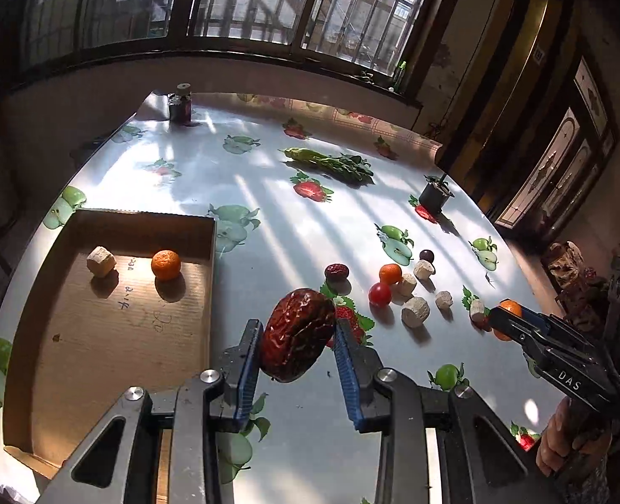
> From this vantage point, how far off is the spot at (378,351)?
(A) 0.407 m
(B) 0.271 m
(B) 0.271 m
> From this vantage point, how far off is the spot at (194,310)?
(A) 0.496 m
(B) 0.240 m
(B) 0.240 m
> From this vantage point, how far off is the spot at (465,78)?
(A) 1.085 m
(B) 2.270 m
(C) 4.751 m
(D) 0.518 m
(A) 1.085 m
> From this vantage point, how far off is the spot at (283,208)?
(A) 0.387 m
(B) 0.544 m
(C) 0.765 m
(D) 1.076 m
(A) 0.387 m
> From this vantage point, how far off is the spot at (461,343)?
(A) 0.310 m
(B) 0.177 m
(A) 0.310 m
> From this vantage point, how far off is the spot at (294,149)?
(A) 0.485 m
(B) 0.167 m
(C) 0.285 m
(A) 0.485 m
